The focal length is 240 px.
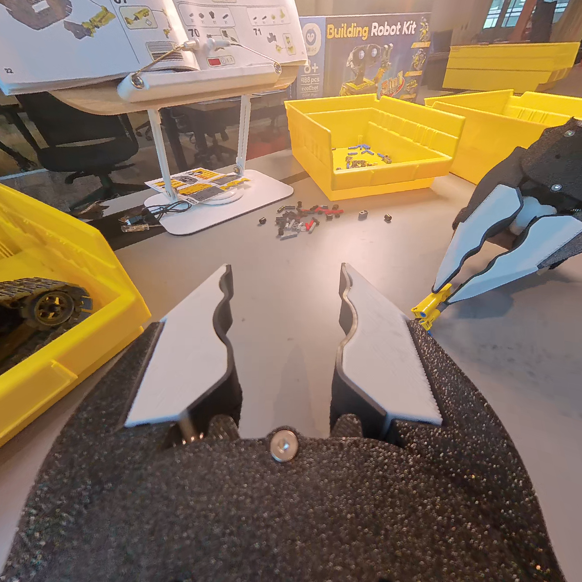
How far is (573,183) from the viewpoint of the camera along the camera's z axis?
0.180m

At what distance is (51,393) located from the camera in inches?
6.29

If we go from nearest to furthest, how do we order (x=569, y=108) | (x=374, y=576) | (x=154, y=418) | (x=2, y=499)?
1. (x=374, y=576)
2. (x=154, y=418)
3. (x=2, y=499)
4. (x=569, y=108)

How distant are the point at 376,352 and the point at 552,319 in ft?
0.842

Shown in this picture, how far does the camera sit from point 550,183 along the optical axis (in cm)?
18.7

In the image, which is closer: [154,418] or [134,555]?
[134,555]

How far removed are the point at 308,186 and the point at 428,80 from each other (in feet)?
2.534

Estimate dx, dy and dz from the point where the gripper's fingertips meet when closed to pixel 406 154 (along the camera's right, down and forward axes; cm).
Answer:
(22.5, -25.2, 32.4)

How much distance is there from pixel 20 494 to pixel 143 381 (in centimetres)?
17.2

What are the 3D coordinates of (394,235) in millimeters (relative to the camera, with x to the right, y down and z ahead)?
(140, -76, 331)

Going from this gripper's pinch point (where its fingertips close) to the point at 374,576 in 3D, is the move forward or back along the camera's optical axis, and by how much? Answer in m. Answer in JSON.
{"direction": "back", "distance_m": 0.116}

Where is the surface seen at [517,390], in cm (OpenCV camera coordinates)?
(16.8, 7.3, 18.0)

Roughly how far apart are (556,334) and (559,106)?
520 millimetres

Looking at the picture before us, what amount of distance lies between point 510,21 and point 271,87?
336.2 cm

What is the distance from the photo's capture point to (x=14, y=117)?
1.377 metres

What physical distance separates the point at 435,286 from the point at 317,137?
0.296m

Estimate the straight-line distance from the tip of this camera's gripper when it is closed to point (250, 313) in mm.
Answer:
103

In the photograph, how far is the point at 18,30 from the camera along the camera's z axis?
0.194 m

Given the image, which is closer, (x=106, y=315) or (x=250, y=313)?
(x=106, y=315)

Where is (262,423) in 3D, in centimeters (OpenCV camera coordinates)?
(-2.0, 9.2, 17.0)

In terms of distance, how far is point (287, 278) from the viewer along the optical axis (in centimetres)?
27.7

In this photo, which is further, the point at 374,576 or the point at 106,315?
the point at 106,315

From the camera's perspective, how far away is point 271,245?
1.064 feet

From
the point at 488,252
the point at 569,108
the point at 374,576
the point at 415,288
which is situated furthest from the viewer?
the point at 569,108

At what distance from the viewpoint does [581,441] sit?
15.6cm

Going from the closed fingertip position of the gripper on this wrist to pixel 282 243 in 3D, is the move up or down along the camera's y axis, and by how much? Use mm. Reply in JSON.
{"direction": "up", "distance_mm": 49}

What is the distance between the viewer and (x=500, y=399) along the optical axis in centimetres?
17.7
